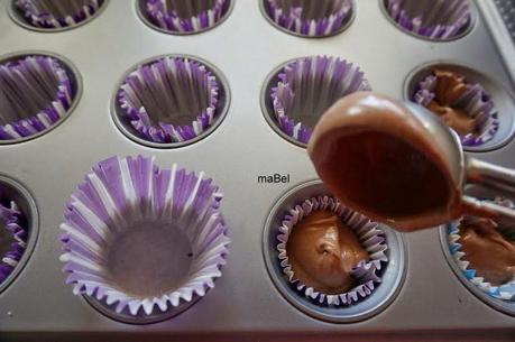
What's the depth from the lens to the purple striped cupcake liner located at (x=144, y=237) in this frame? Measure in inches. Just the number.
13.3
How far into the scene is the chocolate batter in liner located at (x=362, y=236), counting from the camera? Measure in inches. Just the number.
13.2
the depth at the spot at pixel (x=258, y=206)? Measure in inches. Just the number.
12.8
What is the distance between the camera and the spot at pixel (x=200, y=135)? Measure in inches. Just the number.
13.7
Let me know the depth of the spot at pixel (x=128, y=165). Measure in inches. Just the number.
12.5
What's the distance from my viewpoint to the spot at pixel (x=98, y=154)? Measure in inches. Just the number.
13.4
